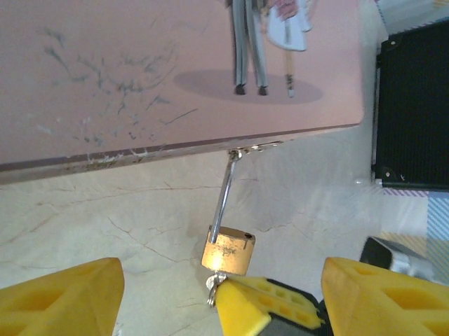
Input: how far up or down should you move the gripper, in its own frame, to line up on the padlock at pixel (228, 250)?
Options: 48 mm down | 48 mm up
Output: 48 mm down
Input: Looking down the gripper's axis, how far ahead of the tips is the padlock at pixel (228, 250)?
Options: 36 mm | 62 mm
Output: 62 mm
